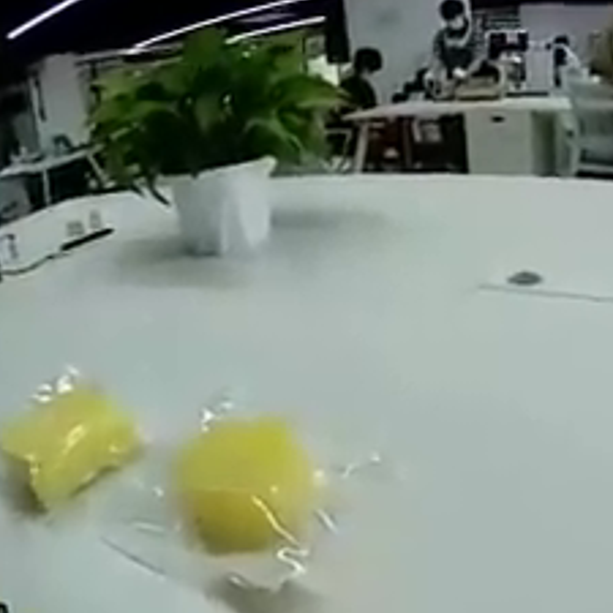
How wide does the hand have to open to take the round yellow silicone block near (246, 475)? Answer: 7.9 cm
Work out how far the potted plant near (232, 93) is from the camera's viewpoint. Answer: 70.9 cm
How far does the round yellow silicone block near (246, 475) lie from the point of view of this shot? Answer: 30.1 cm
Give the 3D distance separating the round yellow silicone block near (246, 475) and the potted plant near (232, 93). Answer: 59.4 cm
